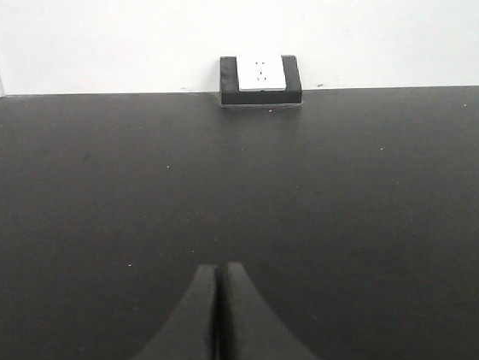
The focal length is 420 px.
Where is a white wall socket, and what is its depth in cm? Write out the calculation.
Location: (260, 73)
Edge pixels: (237, 73), (283, 73)
Apparent span = 283 - 237 = 46 px
True span ~ 8.6 cm
Distance = focal length * true span / apparent span = 420 * 8.6 / 46 = 78.5 cm
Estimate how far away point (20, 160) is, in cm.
56.3
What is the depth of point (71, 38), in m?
0.793
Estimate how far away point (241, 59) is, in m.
0.799
